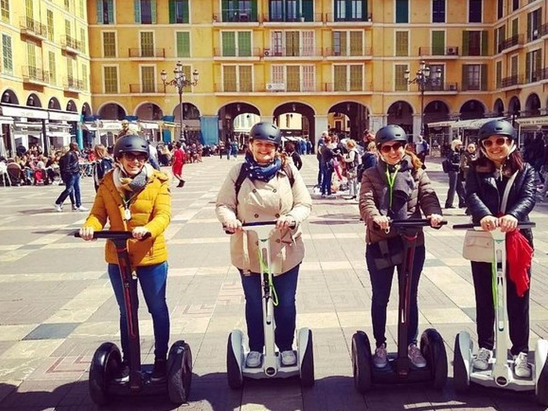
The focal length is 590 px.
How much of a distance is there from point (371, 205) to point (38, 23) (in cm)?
3354

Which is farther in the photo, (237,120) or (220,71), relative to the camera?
(237,120)

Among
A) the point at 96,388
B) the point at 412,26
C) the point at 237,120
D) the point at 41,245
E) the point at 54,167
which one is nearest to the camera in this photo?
the point at 96,388

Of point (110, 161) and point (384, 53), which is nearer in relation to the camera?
point (110, 161)

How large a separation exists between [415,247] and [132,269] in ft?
5.55

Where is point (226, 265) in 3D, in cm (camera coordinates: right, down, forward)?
(-59, 74, 738)

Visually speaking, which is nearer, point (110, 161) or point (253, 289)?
point (253, 289)

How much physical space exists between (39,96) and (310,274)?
30675 millimetres

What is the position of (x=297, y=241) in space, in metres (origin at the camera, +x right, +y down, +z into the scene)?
(0.15, 0.23, 3.78)

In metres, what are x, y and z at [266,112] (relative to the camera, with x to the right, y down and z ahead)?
(-0.50, -6.66, 42.54)

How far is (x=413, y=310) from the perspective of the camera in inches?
146

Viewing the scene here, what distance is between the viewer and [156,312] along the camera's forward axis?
3.71 m

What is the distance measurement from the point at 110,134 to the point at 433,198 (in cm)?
3381

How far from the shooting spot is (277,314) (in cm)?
385

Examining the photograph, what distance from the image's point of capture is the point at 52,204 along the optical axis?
1473cm

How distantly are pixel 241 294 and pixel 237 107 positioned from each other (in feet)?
137

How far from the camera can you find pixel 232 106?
47427 mm

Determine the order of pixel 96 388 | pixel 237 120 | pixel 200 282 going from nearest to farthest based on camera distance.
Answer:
pixel 96 388
pixel 200 282
pixel 237 120

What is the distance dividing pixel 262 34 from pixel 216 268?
36988 mm

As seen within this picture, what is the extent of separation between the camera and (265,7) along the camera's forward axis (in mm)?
41734

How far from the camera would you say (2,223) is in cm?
1163

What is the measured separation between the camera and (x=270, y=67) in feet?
138

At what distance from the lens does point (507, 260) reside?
345cm
